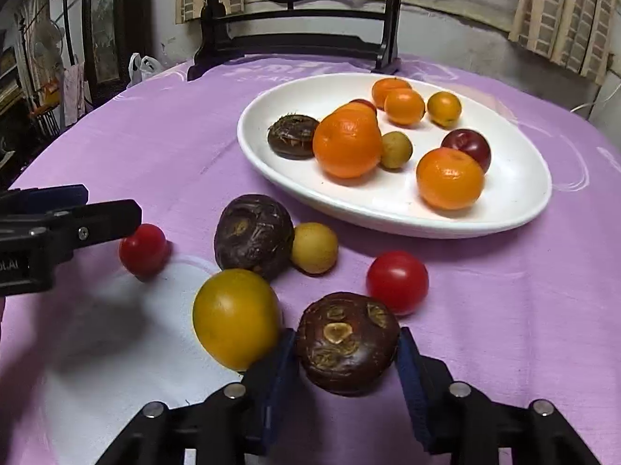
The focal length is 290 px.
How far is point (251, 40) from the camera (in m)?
0.383
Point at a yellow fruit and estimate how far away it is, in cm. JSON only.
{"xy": [236, 307], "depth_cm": 9.9}
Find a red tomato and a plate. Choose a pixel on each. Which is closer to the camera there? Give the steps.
Red tomato: at (398, 277), depth ≈ 12.3 cm
Plate: at (382, 201), depth ≈ 18.0 cm
Compare the depths: 12.3 < 18.0
Closer to the camera: red tomato
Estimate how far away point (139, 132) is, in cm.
24.4
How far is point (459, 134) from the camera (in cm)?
18.2
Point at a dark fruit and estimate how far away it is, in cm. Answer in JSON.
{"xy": [254, 235], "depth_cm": 12.6}
